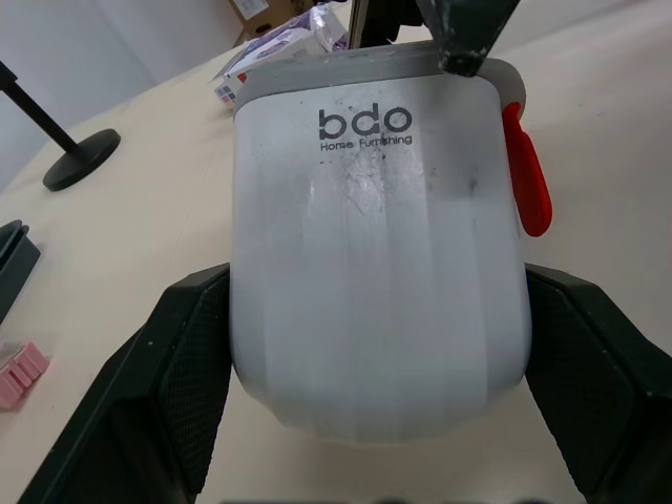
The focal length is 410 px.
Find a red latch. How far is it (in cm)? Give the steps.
Location: (530, 191)
Edges: (508, 106), (542, 234)
Size in the image = sqrt((542 - 508)^2 + (234 - 106)^2) = 132 px
True size ≈ 3.2 cm
Depth = focal length * true size / size in the image = 410 * 3.2 / 132 = 9.9 cm
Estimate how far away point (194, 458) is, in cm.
6.8
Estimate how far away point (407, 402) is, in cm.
7.1
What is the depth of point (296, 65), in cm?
8.9
